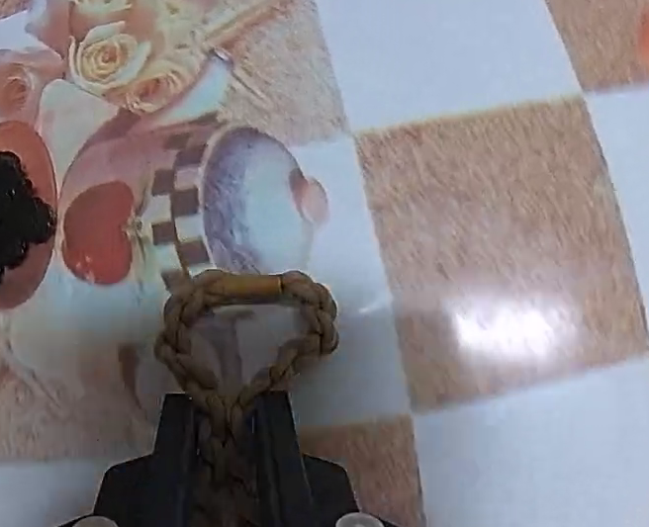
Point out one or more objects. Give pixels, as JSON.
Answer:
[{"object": "brown braided hair tie", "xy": [247, 319]}]

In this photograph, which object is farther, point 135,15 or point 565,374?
point 135,15

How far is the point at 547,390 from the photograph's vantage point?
133 millimetres

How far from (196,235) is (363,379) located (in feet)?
0.17

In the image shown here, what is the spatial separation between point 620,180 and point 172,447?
0.12 metres

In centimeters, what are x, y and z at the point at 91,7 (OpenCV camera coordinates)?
(-6.6, -7.6, 15.7)

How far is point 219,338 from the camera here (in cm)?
13.8

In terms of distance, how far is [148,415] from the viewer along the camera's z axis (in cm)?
13.6

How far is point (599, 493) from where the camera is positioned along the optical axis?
128mm

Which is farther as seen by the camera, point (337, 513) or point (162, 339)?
point (162, 339)

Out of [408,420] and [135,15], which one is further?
[135,15]

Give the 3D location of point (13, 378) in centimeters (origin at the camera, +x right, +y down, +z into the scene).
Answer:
(-7.8, 3.0, 13.9)

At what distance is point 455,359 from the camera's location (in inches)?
5.32

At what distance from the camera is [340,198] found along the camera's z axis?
143 mm

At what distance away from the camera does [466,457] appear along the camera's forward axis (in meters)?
0.13

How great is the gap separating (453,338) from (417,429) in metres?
0.02

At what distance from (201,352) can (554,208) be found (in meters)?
0.09

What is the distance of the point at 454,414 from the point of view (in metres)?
0.13
